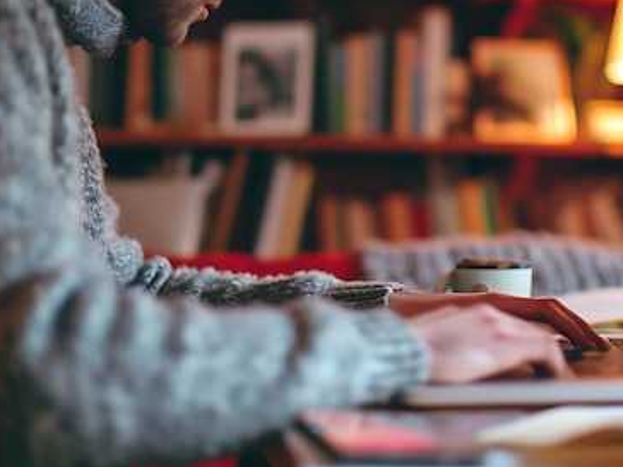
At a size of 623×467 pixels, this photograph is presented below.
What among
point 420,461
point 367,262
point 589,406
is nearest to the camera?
point 420,461

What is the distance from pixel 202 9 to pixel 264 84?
179 centimetres

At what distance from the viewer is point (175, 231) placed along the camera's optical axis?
8.96 ft

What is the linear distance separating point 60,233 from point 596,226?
2.64 m

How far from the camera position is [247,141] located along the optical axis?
2.89 metres

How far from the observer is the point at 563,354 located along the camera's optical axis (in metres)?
0.92

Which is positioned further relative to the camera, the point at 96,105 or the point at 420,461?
the point at 96,105

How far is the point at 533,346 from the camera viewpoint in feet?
2.62

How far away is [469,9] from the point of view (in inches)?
127

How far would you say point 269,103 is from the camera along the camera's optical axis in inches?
116

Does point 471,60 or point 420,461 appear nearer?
point 420,461

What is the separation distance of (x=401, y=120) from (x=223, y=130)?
18.4 inches

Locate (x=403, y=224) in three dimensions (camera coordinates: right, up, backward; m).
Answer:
(0.25, 0.02, -3.04)

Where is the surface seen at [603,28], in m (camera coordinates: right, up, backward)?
(0.86, 0.60, -3.28)

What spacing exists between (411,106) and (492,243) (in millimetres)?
940

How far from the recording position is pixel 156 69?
2.92m

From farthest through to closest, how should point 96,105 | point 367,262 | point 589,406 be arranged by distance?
point 96,105 → point 367,262 → point 589,406

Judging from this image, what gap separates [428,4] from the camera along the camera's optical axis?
10.6ft

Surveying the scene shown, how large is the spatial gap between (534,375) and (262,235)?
83.8 inches

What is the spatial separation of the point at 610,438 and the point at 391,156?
258 centimetres

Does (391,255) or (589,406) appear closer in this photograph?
(589,406)

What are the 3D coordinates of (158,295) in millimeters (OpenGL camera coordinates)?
(-169, -68, -1251)

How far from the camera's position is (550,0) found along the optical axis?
3275mm
